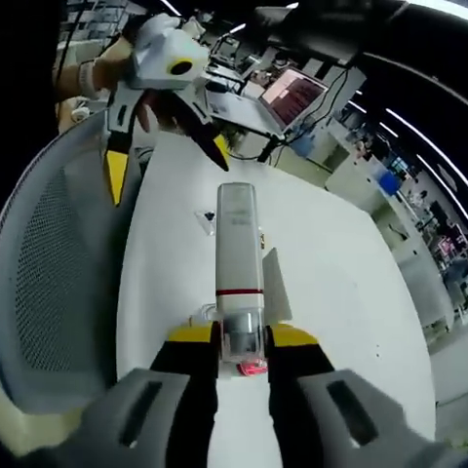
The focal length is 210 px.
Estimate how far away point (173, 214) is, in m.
0.380
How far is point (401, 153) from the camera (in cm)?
385.9
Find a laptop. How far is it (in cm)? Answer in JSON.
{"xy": [291, 97], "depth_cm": 59.8}
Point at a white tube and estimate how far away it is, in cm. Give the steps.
Pixel: (238, 249)
Edges: (215, 280), (262, 278)
Size in the image = sqrt((262 - 215)**2 + (280 - 278)**2) = 47 px
True size ~ 2.8 cm
Depth = focal length * true size / size in the image = 210 * 2.8 / 47 = 12.5 cm
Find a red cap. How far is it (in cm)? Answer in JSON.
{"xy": [252, 367], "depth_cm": 15.0}
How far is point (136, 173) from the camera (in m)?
0.378
